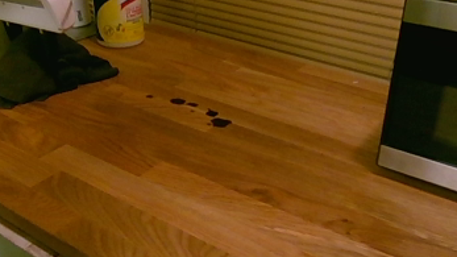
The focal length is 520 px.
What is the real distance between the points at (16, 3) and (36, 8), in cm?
4.4
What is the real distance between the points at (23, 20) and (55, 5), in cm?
9.4
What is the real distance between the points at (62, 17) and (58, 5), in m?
0.02
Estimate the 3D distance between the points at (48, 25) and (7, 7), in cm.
8.8
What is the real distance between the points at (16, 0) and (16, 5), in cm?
0.9
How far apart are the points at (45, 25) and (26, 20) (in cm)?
4.1
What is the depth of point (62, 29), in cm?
83.4
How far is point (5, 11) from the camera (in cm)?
87.5
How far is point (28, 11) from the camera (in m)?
0.85
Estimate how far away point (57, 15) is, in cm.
81.4
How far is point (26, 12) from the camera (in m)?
0.85
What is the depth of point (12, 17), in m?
0.88
